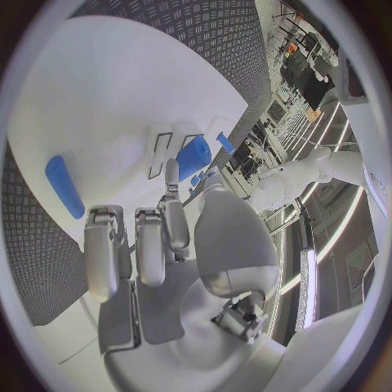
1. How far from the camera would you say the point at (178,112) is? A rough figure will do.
11 cm.
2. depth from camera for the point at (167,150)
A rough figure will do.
12 cm.
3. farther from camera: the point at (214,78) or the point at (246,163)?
The point at (246,163).
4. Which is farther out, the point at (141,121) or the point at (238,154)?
The point at (238,154).
